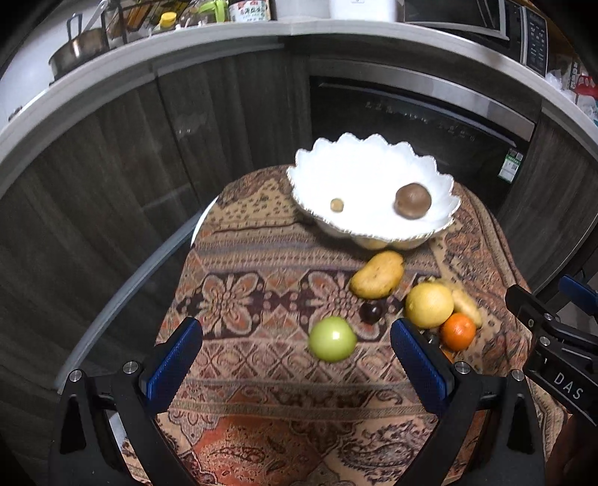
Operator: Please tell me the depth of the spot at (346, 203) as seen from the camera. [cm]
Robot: 38.0 centimetres.
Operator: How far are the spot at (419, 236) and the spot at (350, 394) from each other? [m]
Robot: 0.196 metres.
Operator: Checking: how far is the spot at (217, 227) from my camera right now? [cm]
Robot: 37.6 centimetres.
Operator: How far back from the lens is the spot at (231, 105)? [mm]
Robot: 408 millimetres.
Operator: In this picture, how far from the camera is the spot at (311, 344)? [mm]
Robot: 220 millimetres.
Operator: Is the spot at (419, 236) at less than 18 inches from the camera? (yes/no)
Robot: Yes.
